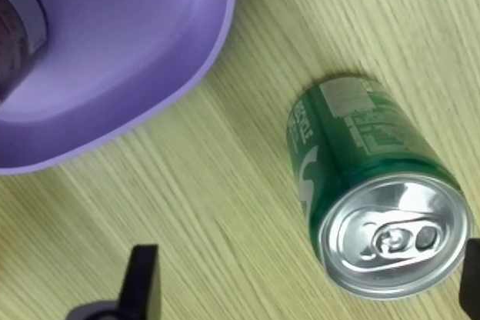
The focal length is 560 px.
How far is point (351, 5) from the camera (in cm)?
25.8
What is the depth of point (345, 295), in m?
0.35
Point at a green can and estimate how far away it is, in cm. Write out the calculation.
Pixel: (387, 211)
Edge pixels: (307, 228), (431, 149)
Apparent size = √((431 - 307)² + (228 - 149)²) = 147 px
Real size ≈ 5.1 cm
Distance from the camera = focal length × real size / apparent size = 560 × 5.1 / 147 = 19.4 cm
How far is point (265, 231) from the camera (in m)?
0.32
